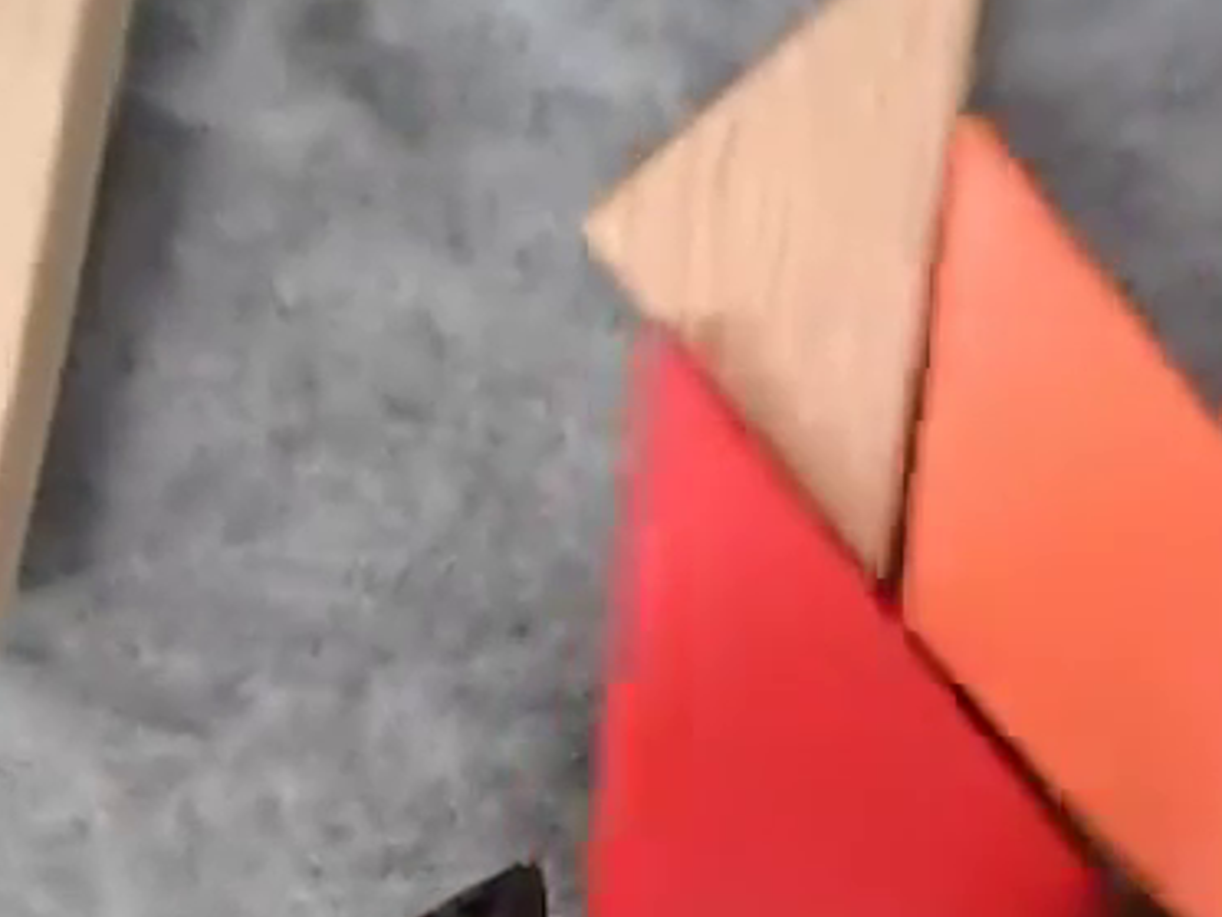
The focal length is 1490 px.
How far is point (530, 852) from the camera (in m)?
0.127
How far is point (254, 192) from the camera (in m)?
0.106
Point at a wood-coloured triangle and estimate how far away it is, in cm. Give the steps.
Pixel: (822, 261)
Opposite edges: (618, 184), (933, 234)
Span in the image = sqrt((933 - 618)^2 + (234 - 184)^2) = 319 px
Physical span: about 2.1 cm
Depth = focal length * physical span / span in the image = 1490 * 2.1 / 319 = 9.8 cm
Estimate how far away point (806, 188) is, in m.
0.100
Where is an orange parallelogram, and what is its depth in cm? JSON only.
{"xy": [1134, 586], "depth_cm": 11.0}
